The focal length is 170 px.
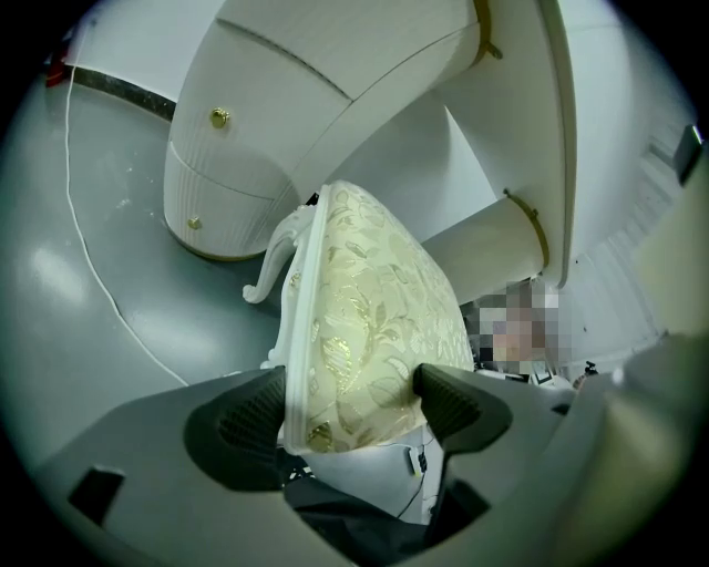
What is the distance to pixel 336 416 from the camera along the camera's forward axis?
0.069 metres

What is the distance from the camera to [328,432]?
0.218 feet

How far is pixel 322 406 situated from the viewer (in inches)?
2.68

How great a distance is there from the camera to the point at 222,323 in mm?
358

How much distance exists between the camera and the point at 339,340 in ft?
0.278

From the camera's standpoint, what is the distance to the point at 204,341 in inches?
12.30

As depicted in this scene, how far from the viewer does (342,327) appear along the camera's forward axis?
0.289 ft

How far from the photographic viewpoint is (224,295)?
0.389m

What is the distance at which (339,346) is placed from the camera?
83 mm
